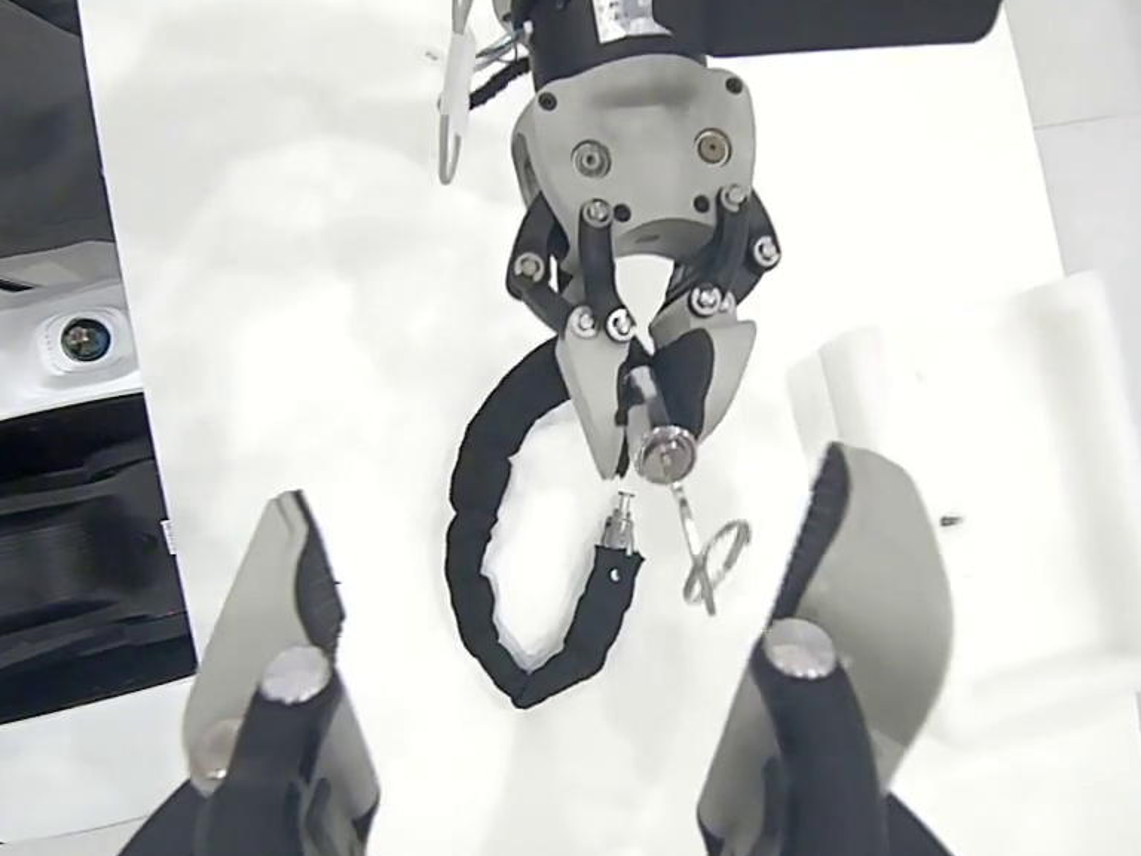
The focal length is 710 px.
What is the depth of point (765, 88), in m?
0.447
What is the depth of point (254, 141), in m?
0.449
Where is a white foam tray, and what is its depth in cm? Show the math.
Pixel: (1000, 406)
Endpoints: (940, 315), (1044, 729)
Size in pixels = √((1044 - 940)² + (729 - 315)²) = 427 px
Physical size ≈ 26.4 cm
Distance = focal length × physical size / size in pixels = 710 × 26.4 / 427 = 43.9 cm
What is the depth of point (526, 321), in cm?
45.4
